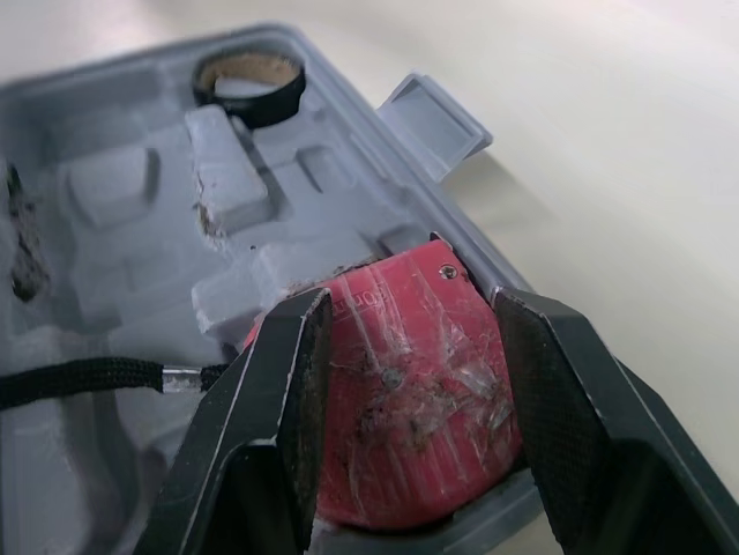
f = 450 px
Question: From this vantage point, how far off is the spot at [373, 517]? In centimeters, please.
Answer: approximately 8.3 cm

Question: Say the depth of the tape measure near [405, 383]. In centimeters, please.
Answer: approximately 9.2 cm

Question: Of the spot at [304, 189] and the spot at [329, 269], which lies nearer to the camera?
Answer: the spot at [329, 269]

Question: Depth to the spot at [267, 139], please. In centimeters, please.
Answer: approximately 16.1 cm

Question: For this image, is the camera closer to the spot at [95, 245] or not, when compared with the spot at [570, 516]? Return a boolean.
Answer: false

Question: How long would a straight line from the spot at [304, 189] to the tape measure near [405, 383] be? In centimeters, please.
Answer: approximately 8.0 cm

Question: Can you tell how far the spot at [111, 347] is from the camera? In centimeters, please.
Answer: approximately 11.3 cm

